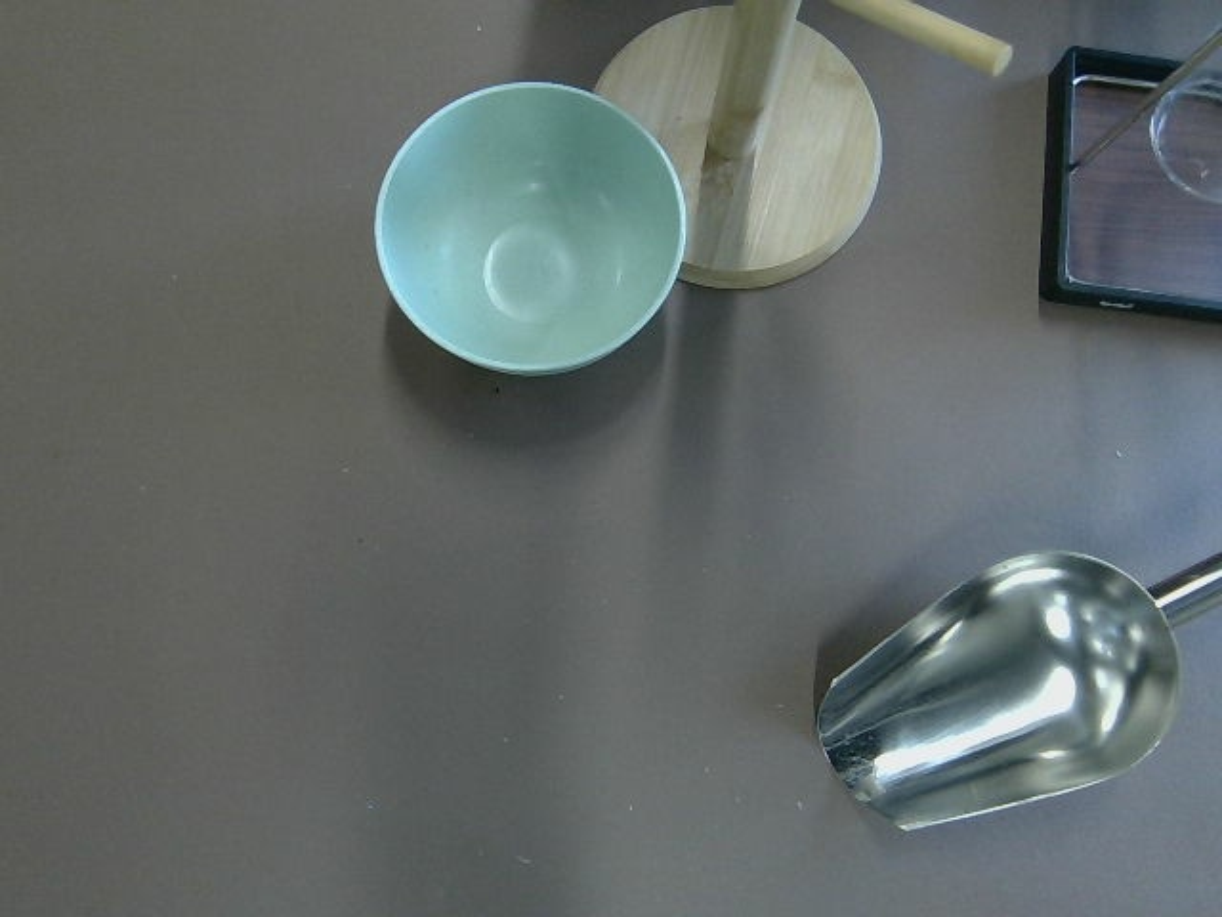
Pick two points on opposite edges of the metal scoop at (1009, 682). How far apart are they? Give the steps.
Physical size: about 15.2 cm
Opposite edges: (818, 733), (1172, 640)
Apparent size = sqrt((1172 - 818)^2 + (733 - 640)^2) = 366 px
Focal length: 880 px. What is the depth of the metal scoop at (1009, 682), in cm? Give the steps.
Distance = focal length * physical size / apparent size = 880 * 15.2 / 366 = 36.5 cm
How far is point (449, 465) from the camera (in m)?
0.419
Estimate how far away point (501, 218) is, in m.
0.429
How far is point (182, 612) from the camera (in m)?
0.405
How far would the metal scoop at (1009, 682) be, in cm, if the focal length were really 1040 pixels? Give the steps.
Distance = focal length * physical size / apparent size = 1040 * 15.2 / 366 = 43.2 cm
